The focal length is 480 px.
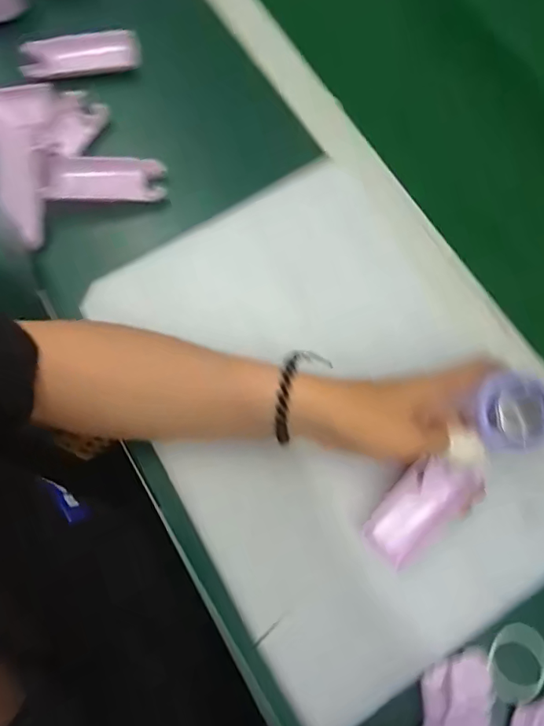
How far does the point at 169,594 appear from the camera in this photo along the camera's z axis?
0.388m

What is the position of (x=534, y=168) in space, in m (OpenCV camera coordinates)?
(0.344, -0.253, 0.628)

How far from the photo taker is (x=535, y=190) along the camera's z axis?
2.095ft

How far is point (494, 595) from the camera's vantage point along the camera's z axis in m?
0.343

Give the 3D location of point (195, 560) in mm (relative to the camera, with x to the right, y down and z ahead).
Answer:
(-60, 156, 377)

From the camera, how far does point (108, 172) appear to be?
474mm

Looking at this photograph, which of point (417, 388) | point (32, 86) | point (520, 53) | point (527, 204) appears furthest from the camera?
point (527, 204)

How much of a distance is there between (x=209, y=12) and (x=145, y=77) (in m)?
0.090

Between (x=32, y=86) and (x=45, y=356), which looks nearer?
(x=45, y=356)

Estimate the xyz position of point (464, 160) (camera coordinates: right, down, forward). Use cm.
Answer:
(26.9, -28.0, 67.4)

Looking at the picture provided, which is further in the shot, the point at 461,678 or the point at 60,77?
the point at 60,77

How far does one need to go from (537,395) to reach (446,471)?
8.4 cm

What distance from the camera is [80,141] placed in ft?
1.631

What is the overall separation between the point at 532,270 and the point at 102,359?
603 mm

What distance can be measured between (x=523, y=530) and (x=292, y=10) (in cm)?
140.8

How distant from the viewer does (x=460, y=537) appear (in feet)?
1.181

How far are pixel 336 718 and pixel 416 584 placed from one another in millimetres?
109

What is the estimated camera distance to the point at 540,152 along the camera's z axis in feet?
2.033

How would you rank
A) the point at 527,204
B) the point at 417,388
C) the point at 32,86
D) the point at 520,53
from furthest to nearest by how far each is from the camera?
1. the point at 527,204
2. the point at 520,53
3. the point at 32,86
4. the point at 417,388

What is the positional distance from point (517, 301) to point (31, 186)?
62.2cm

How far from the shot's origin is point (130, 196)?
18.47 inches

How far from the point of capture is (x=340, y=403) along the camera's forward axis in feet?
1.073

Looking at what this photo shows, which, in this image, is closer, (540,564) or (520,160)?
(540,564)
